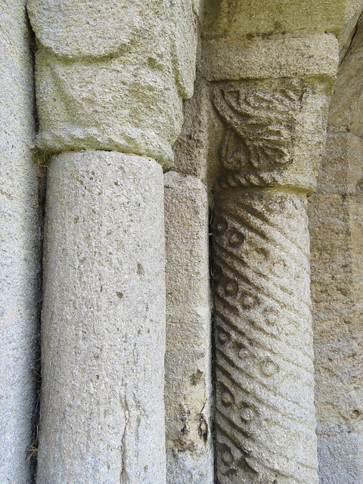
Find the real distance, not the image one, between the foliate carved capital near column 271, row 131 and the spiral carved column shaft near column 264, row 339. Roughly is fine. Answer: roughly 341 mm
Please compute the straight-line distance between the spot at pixel column 63, row 39 and the plain stone column near column 103, row 321. Roughly is fine. Answer: 364 mm or so.
Could you estimate how far the plain stone column near column 103, row 321 is from the camera? Roughly is fine. Answer: Its depth is about 738 mm.
